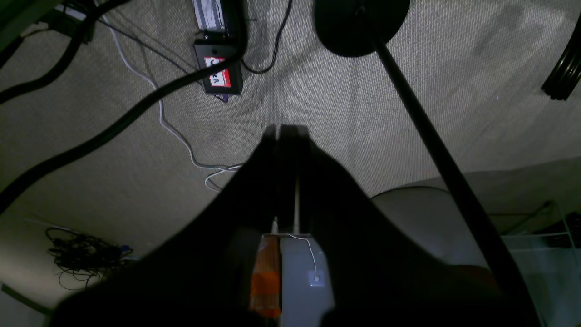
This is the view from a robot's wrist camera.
**Question:** In the actual world, the spot at pixel (x=553, y=37) is how far from the spot at pixel (x=91, y=28)? Roughly is fine.
**Answer:** Somewhere around 46in.

**Question:** Say how far the spot at pixel (x=192, y=153) is from the spot at pixel (x=42, y=161). Roughly is fine.
**Answer:** The distance is about 23in.

**Question:** Distance from camera: which is greater, the spot at pixel (x=42, y=161) or the spot at pixel (x=553, y=37)?
**Answer:** The spot at pixel (x=42, y=161) is further.

**Question:** What distance is there between the spot at pixel (x=66, y=24) and the spot at pixel (x=553, y=42)? Roughly is fine.
**Answer:** Roughly 48in.

**Question:** Let me know whether the spot at pixel (x=91, y=28) is farther from the camera than 49in. Write 1 for yes and 0 for no.
**Answer:** 0

**Question:** Compare the depth of the spot at pixel (x=66, y=24) and the spot at pixel (x=553, y=42). Which is farther?
**Answer:** That would be the spot at pixel (x=553, y=42).

**Question:** How far is the spot at pixel (x=265, y=121) from me, looking through this camera? Roughly is fine.
**Answer:** Somewhere near 32in.

**Question:** what depth is the spot at pixel (x=192, y=153) at
Roughly is fine.
**Answer:** About 36in.

